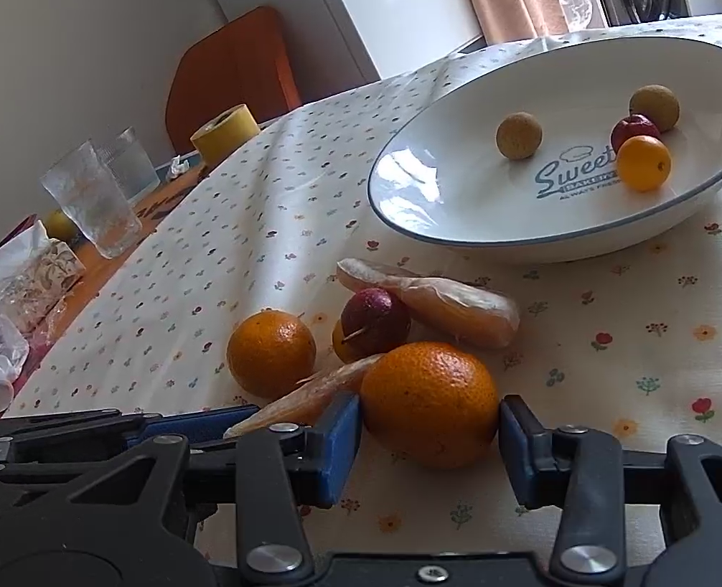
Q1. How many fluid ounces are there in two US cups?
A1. 16 fluid ounces

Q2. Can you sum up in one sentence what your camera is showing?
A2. My gripper is around an orange citrus fruit on a flower-patterned tablecloth, with more fruit nearby and a white dish behind.

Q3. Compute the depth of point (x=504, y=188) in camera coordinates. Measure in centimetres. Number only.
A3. 27.1

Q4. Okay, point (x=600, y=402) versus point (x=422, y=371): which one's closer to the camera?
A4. point (x=422, y=371)

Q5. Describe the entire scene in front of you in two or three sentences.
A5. A table covered with a pale cloth printed with small flowers holds citrus fruits, pale pinkish segments and a dark red fruit near my gripper. Behind them is a white oval dish with a blue rim, holding four small round items. Further back on the left are clear glasses, a roll of yellow tape, plastic bags and an orange-brown chair.

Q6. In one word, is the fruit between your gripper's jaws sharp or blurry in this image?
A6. Sharp

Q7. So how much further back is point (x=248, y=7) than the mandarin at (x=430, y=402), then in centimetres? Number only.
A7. 107.0

